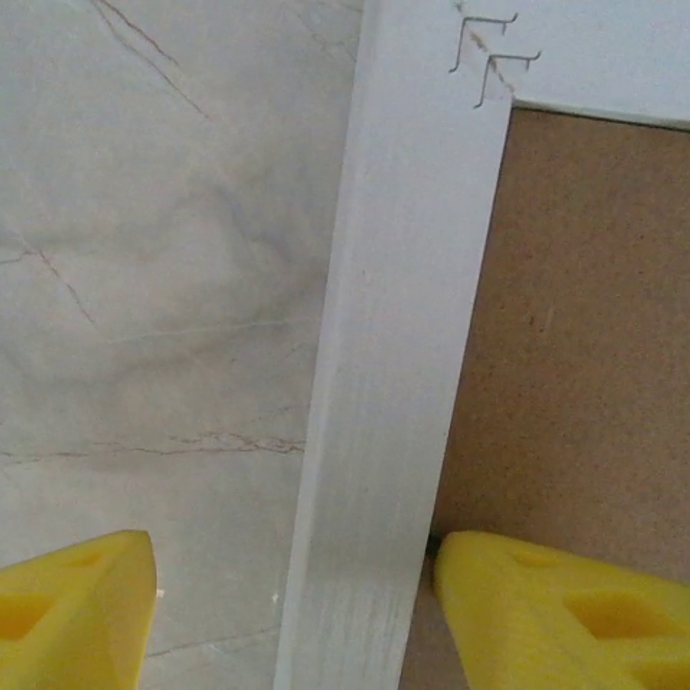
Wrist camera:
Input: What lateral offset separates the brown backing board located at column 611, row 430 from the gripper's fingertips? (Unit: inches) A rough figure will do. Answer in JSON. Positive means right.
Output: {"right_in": 2}
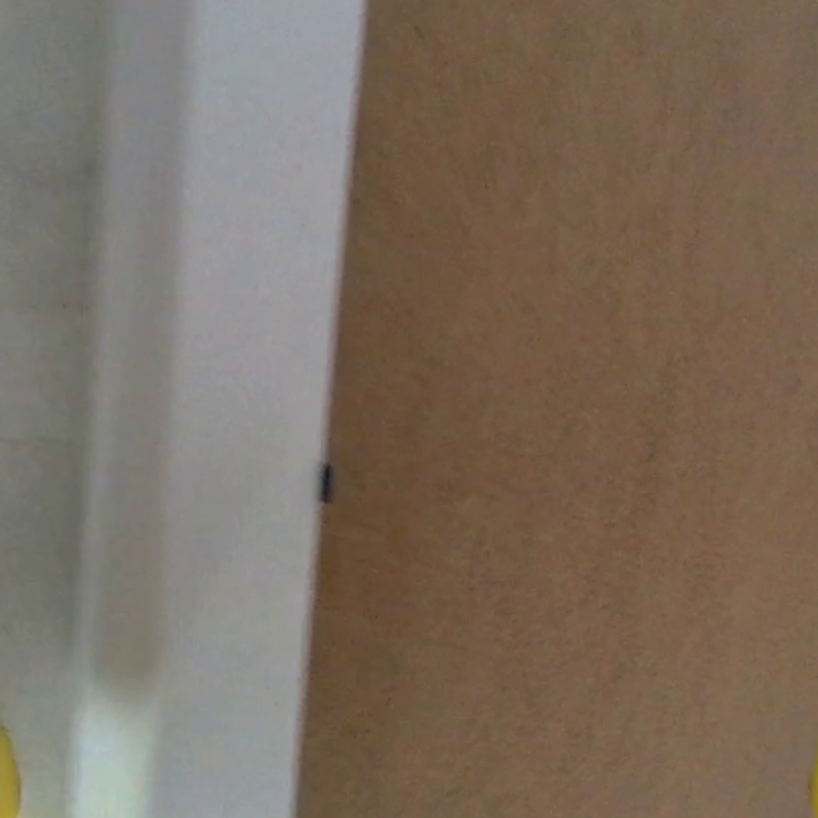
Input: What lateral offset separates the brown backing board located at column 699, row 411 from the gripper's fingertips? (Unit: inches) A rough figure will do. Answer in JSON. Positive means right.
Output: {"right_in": 2}
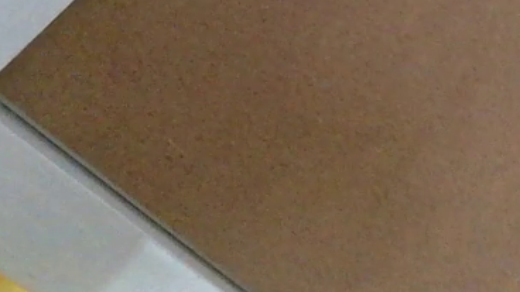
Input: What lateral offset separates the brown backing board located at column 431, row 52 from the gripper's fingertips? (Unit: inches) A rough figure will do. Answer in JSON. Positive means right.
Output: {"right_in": 1}
